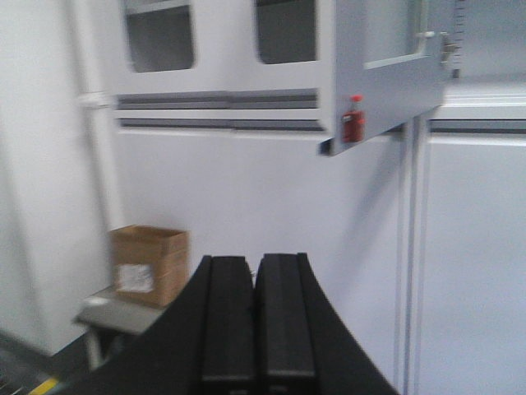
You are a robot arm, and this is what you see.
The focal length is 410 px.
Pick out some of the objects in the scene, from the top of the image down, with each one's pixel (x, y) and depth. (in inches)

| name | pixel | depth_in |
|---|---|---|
| red bottle | [353, 120] | 19.4 |
| brown cardboard box | [150, 262] | 44.9 |

